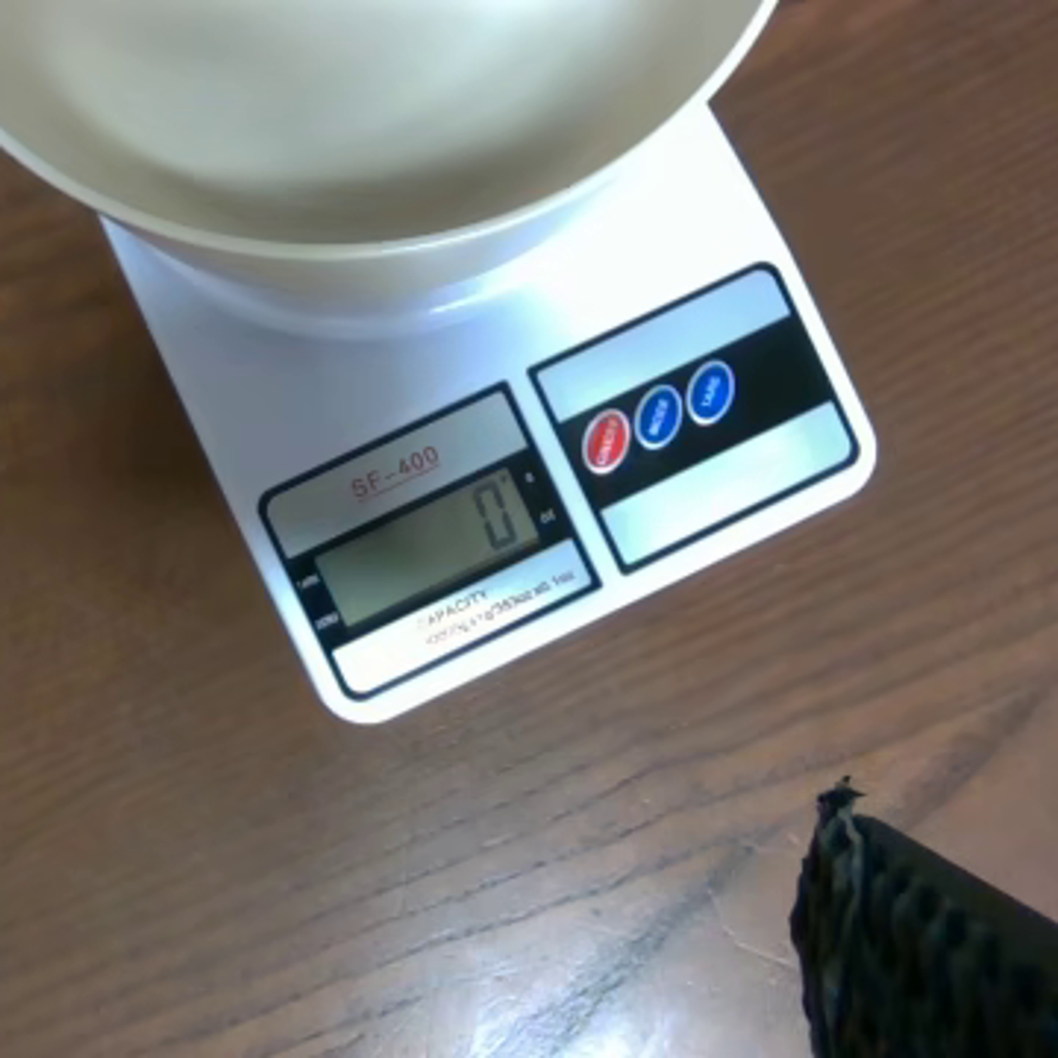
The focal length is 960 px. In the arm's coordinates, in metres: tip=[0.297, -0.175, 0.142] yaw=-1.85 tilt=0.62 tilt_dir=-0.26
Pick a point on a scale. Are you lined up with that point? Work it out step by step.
Scale: at (412, 545)
Where the gripper would land if lowered vertically: (390, 760)
Error right in the image ≈ 0.006 m
Error up in the image ≈ 0.053 m
Image right, in the arm's axes = (cos(yaw), sin(yaw)) = (cos(-1.85), sin(-1.85)) = (-0.276, -0.961)
Image up, in the arm's axes = (-sin(yaw), cos(yaw)) = (0.961, -0.276)
Move = error right × image right + error up × image up = 0.006 × (-0.276, -0.961) + 0.053 × (0.961, -0.276) = (0.049, -0.020) m
Target = tip + move = (0.297, -0.175) + (0.049, -0.020) = (0.346, -0.195) m
Length of the move = √(0.049² + (-0.020)²) = 0.053 m
Lined up (within 0.02 m)? 0.053 ≥ 0.02, so no
